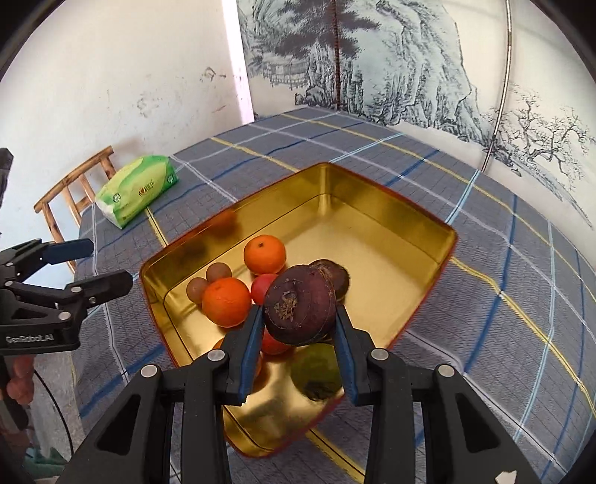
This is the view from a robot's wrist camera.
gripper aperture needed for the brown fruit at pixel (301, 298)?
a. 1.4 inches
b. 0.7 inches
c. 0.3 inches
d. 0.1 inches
a.
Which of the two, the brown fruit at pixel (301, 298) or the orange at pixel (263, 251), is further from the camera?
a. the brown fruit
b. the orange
b.
